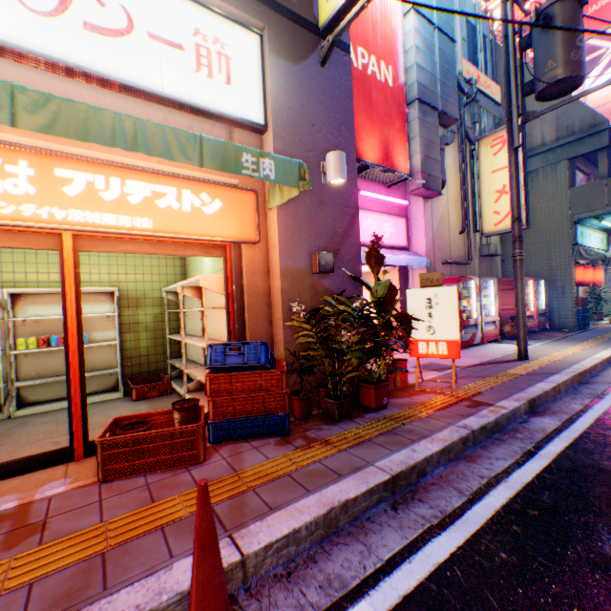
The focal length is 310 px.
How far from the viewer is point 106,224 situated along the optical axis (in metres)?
3.30

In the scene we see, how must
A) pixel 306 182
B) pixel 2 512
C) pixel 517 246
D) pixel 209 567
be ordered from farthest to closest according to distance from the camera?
pixel 517 246
pixel 306 182
pixel 2 512
pixel 209 567

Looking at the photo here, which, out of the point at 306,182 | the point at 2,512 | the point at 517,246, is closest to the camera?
the point at 2,512

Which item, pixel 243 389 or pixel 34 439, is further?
pixel 34 439

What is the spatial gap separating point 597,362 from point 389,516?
672cm

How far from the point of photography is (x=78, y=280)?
332 centimetres

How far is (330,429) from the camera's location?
3.67 meters

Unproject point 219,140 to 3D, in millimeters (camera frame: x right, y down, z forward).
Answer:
(-863, -1645, 3051)

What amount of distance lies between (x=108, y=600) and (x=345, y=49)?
22.9 feet

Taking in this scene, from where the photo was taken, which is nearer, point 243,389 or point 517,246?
point 243,389

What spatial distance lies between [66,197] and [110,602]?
3.37 m

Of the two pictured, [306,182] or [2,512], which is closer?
[2,512]

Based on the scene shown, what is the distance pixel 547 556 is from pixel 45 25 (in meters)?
6.06

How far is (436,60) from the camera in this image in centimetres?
914

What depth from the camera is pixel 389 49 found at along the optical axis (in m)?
8.20

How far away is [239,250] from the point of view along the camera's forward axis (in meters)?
4.30

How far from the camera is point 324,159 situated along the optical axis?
4762mm

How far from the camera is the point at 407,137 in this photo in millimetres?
8602

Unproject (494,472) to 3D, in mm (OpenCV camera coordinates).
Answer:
(1823, 1610, 2953)

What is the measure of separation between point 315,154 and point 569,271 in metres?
12.3

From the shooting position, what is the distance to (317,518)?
7.16 feet

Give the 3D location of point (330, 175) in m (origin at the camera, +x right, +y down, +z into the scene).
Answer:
(0.37, -1.88, 4.41)

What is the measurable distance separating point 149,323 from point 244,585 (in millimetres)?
5462
